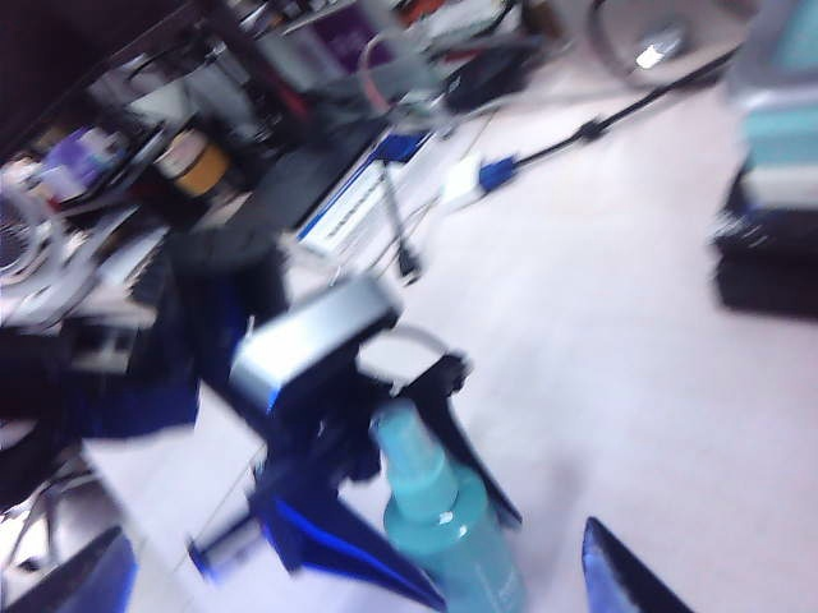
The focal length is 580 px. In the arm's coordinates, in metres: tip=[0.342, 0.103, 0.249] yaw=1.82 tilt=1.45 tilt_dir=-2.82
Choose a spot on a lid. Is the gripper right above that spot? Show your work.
Lid: at (407, 441)
Where the gripper would land: below the picture
Gap right in the picture ≈ -0.053 m
Gap up in the picture ≈ 0.098 m
Picture right, in the arm's axes = (cos(yaw), sin(yaw)) = (cos(1.82), sin(1.82)) = (-0.247, 0.969)
Picture up, in the arm's axes = (-sin(yaw), cos(yaw)) = (-0.969, -0.247)
Move = gap right × picture right + gap up × picture up = -0.053 × (-0.247, 0.969) + 0.098 × (-0.969, -0.247) = (-0.082, -0.076) m
Target = tip + move = (0.342, 0.103) + (-0.082, -0.076) = (0.260, 0.027) m
Distance to move = √((-0.082)² + (-0.076)²) = 0.112 m
Lined up (within 0.02 m)? 0.112 ≥ 0.02, so no
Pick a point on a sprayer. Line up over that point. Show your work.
Sprayer: at (454, 537)
Where the gripper would land: below the picture
Gap right in the picture ≈ -0.054 m
Gap up in the picture ≈ 0.075 m
Picture right, in the arm's axes = (cos(yaw), sin(yaw)) = (cos(1.82), sin(1.82)) = (-0.247, 0.969)
Picture up, in the arm's axes = (-sin(yaw), cos(yaw)) = (-0.969, -0.247)
Move = gap right × picture right + gap up × picture up = -0.054 × (-0.247, 0.969) + 0.075 × (-0.969, -0.247) = (-0.059, -0.071) m
Target = tip + move = (0.342, 0.103) + (-0.059, -0.071) = (0.283, 0.032) m
Distance to move = √((-0.059)² + (-0.071)²) = 0.092 m
Lined up already (within 0.02 m)? 0.092 ≥ 0.02, so no
